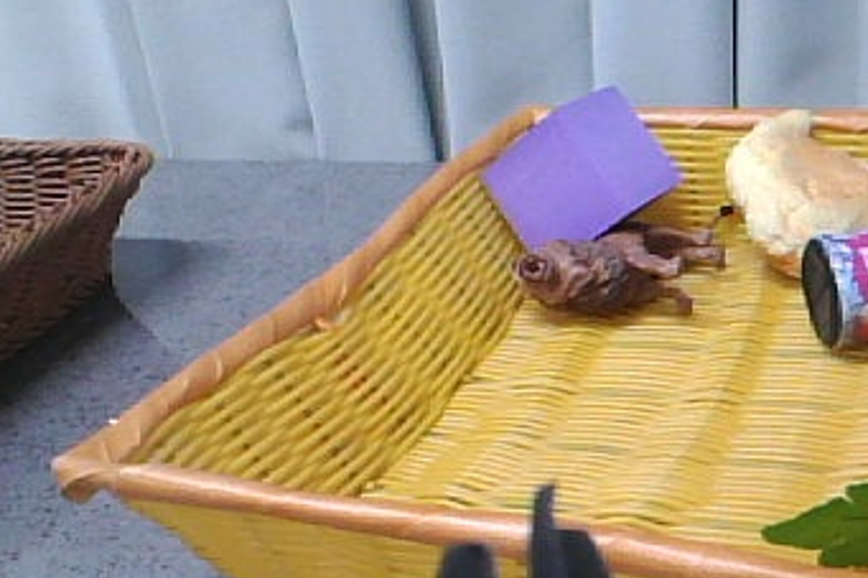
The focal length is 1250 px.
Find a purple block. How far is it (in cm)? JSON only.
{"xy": [589, 166], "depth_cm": 58.1}
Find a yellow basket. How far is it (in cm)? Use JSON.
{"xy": [380, 423], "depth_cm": 47.3}
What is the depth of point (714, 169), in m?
0.634
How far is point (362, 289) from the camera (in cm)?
50.9
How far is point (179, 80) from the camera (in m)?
0.855
